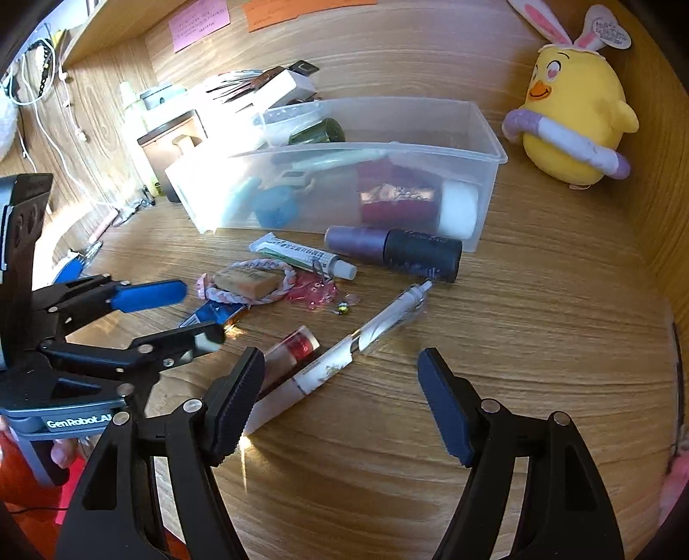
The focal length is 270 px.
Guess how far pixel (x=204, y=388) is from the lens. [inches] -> About 5.2 in
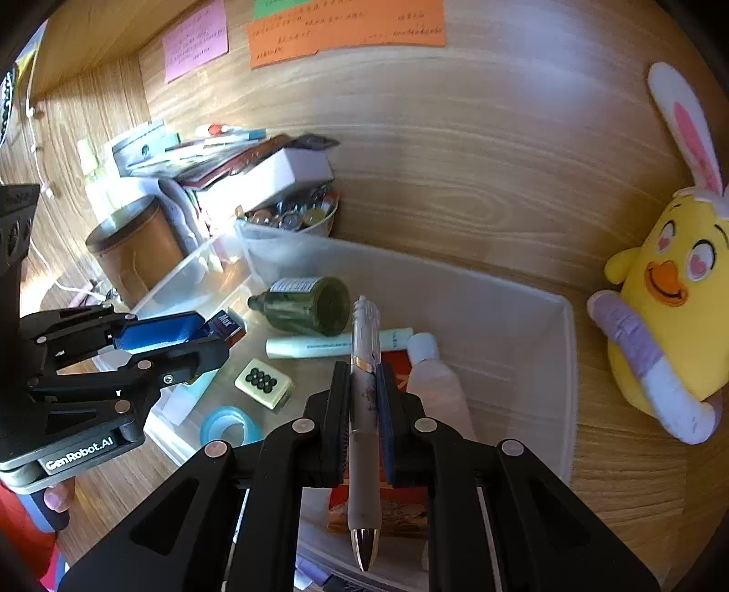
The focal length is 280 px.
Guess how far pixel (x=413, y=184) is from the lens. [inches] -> About 9.9 in
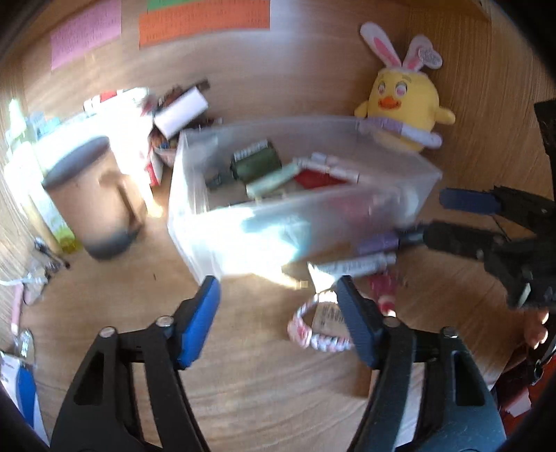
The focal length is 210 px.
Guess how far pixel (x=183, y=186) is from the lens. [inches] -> About 6.4 in
